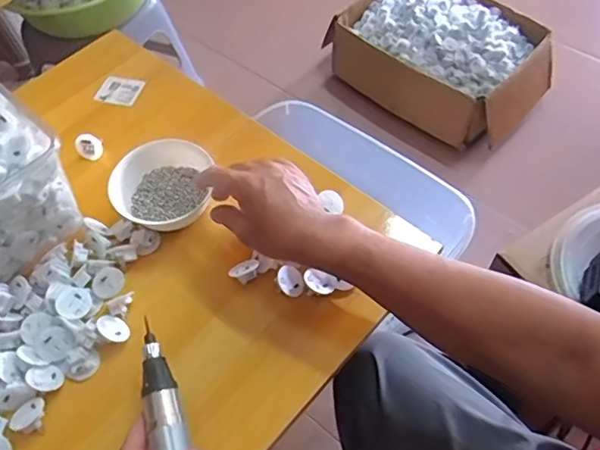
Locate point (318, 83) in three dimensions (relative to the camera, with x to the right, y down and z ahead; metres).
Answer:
(0.048, -0.364, 1.382)

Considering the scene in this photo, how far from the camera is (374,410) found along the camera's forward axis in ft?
1.945

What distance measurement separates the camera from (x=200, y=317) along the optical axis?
54.8 centimetres

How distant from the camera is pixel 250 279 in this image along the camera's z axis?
55.9 centimetres

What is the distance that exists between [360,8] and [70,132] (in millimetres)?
856

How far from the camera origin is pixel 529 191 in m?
1.283

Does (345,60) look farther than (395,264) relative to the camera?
Yes

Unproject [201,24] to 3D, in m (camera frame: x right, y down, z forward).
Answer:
(-0.384, -0.778, 2.084)

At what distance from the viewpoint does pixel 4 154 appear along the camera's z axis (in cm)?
52.3

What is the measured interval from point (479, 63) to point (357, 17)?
326 millimetres

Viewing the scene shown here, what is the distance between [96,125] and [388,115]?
0.767 meters

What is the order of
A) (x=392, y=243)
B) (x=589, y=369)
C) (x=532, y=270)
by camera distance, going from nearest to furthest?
(x=589, y=369), (x=392, y=243), (x=532, y=270)

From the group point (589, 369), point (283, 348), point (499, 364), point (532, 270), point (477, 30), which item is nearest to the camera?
point (589, 369)

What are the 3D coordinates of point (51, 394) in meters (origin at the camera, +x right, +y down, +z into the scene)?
(-0.233, 0.159, 0.502)

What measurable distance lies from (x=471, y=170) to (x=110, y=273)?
91.9cm

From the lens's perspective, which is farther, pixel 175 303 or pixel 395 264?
pixel 175 303

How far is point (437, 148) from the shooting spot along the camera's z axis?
4.050 feet

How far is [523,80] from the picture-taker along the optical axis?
3.773 ft

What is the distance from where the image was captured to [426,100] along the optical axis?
3.925ft

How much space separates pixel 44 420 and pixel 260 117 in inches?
27.43

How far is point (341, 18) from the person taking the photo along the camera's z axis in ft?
4.143

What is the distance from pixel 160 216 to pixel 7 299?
0.566ft

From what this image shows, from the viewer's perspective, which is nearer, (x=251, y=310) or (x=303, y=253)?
(x=303, y=253)
